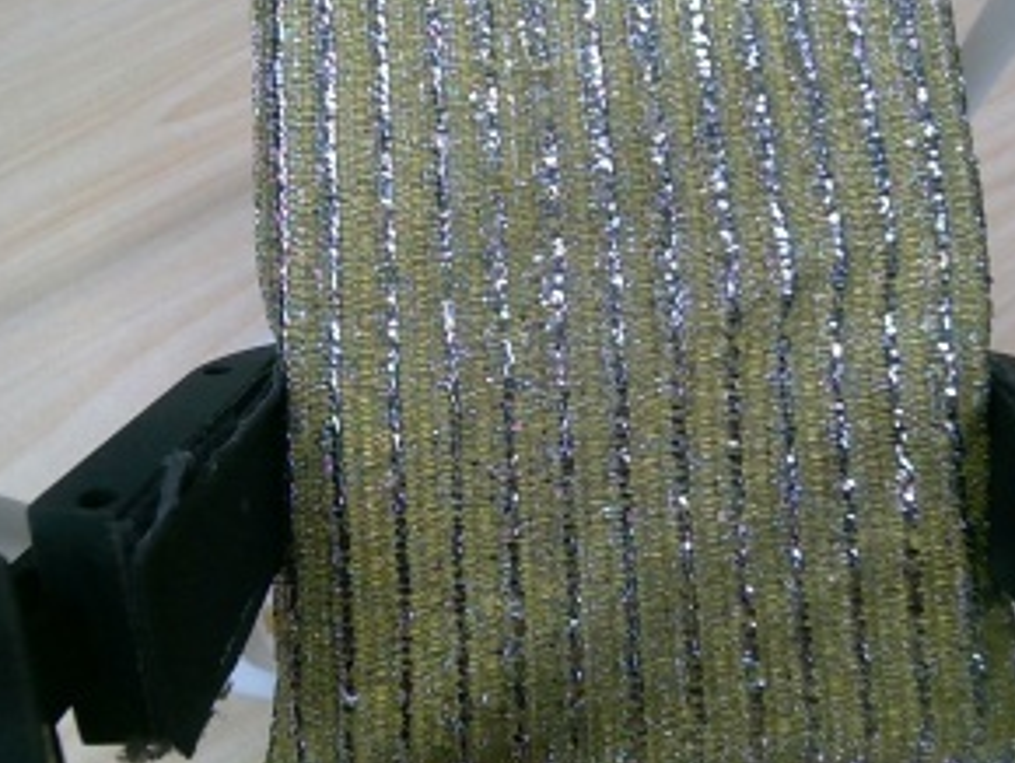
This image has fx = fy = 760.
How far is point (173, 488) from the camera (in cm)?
6.5
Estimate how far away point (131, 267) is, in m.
0.18
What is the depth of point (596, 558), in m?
0.08
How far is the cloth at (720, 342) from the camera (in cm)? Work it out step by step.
Real size ≈ 7.5 cm
Edge pixels: (285, 354), (984, 336)
Size in the image = √((984 − 285)² + (354 − 336)²) = 699 px
Distance = focal length × real size ÷ size in the image = 760 × 7.5 ÷ 699 = 8.2 cm
